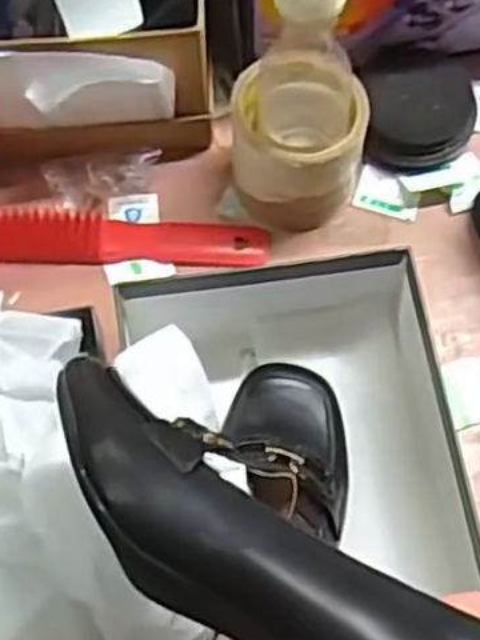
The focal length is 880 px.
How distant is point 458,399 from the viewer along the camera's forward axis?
57.4 centimetres

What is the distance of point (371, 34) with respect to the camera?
0.646 meters

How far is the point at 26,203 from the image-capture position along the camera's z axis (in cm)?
63.4

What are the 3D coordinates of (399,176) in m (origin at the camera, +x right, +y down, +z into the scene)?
(0.117, -0.104, 0.645)

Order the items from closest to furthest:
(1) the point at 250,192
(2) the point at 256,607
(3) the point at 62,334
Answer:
(2) the point at 256,607
(3) the point at 62,334
(1) the point at 250,192

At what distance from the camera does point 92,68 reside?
1.875 ft

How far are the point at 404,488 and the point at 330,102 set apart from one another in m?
0.250

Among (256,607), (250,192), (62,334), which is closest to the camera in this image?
(256,607)

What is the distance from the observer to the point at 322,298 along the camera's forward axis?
1.866 ft

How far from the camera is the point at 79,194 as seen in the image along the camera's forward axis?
0.641 m

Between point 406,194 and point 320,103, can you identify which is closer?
point 320,103

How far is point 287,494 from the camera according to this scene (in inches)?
14.80

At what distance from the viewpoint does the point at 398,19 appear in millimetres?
643

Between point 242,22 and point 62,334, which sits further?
point 242,22

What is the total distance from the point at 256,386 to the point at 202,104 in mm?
214

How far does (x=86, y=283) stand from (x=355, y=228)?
7.63 inches

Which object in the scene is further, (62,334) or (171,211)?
(171,211)

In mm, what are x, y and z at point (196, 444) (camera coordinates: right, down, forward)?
(-17, 50, 346)

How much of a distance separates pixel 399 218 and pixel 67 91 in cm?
24.3

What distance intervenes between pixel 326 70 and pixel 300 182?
0.070m

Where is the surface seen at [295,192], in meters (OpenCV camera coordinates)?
(0.037, -0.083, 0.582)

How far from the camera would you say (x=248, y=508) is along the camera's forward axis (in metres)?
0.321

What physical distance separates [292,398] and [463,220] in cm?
20.4
